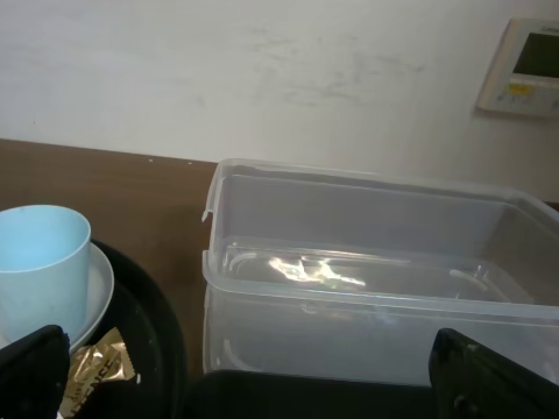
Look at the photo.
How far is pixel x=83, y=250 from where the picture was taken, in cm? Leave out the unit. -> 24.0
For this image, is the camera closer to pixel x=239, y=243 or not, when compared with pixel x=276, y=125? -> yes
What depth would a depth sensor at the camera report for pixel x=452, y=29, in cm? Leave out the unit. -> 54.3
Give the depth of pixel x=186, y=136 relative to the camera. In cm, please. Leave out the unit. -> 59.7
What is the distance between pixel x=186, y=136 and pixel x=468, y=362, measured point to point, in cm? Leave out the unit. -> 56.9
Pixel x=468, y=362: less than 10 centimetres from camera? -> yes
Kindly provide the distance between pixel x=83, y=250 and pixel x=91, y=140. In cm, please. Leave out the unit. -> 41.5
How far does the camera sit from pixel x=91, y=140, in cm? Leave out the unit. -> 58.9
